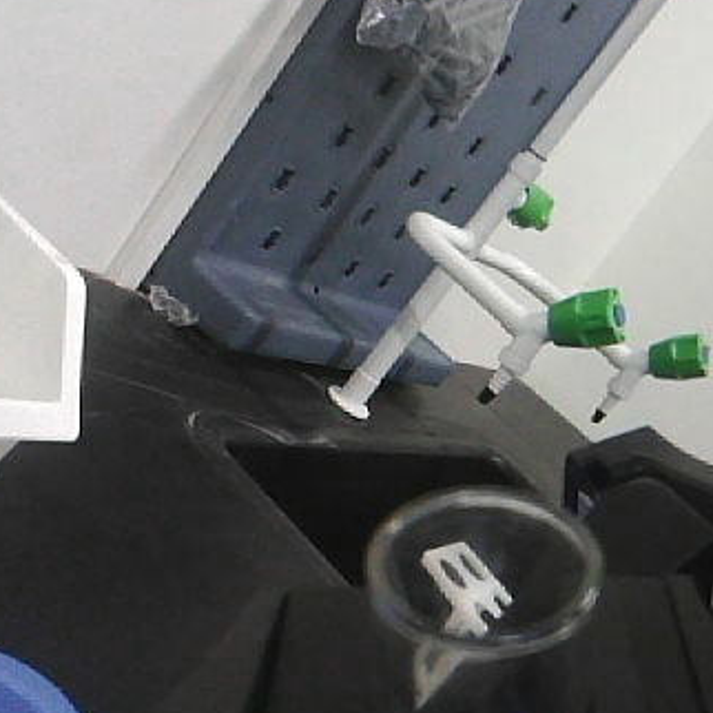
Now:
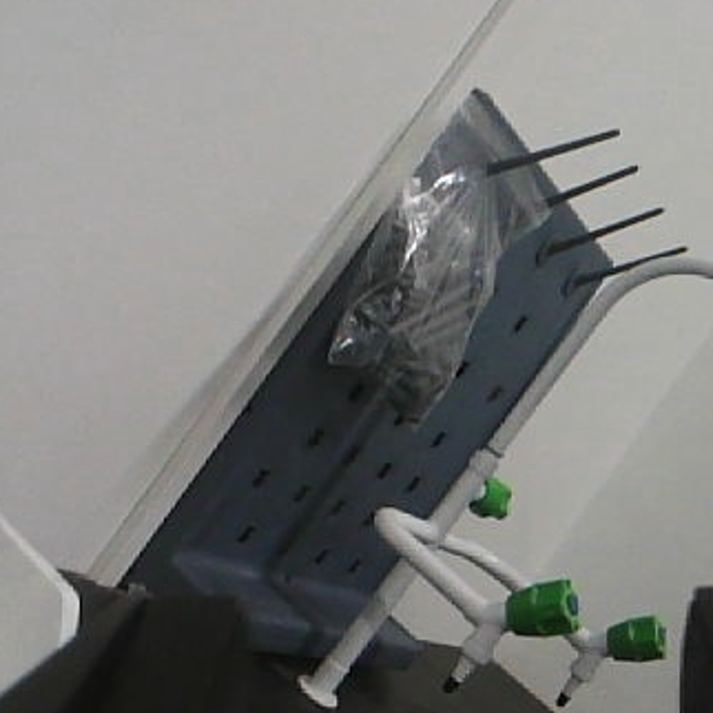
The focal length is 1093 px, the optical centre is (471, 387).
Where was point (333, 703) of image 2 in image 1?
[364, 413]
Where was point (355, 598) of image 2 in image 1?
[386, 313]
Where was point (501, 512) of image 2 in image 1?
[542, 223]
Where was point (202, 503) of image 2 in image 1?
[223, 202]
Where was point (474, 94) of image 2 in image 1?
out of view
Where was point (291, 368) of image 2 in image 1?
[315, 51]
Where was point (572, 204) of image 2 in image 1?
out of view
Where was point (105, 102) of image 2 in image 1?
out of view
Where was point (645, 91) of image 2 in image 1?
out of view
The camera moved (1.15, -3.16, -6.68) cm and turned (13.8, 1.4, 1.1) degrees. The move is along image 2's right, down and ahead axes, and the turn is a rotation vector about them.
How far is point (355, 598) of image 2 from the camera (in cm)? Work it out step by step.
In image 1: (386, 313)
Lens distortion: small
Corrected for the turn = (386, 313) rotated by (-13.8, -1.4, -1.1) degrees = (359, 580)
Shift in y = 580 − 598 = -18 px
Pixels from centre = 580 − 387 = 193 px
Depth = (focal length × move down − pixels from centre × move ahead) ÷ shift = (1093 × (-3.16) − 193 × (-6.68)) ÷ (-18) = (-3453.88 − (-1289.24)) ÷ (-18) = -2164.64 ÷ (-18) = 120.3 cm
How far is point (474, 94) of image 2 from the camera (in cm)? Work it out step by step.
In image 1: out of view, so can't triangulate
Estimated depth ≈ 94.9 cm
